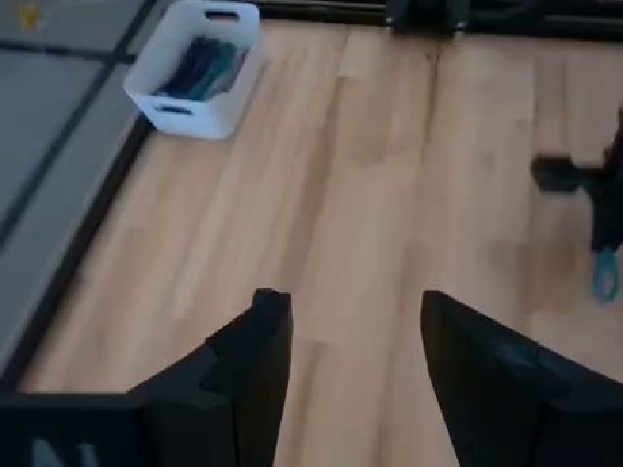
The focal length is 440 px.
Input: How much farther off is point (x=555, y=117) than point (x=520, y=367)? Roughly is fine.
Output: 518 mm
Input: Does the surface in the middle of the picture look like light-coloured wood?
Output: Yes, the surface looks like light-coloured wood.
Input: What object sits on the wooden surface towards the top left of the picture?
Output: A white bin
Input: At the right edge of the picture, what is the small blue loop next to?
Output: The blue loop is next to the lower end of a black object.
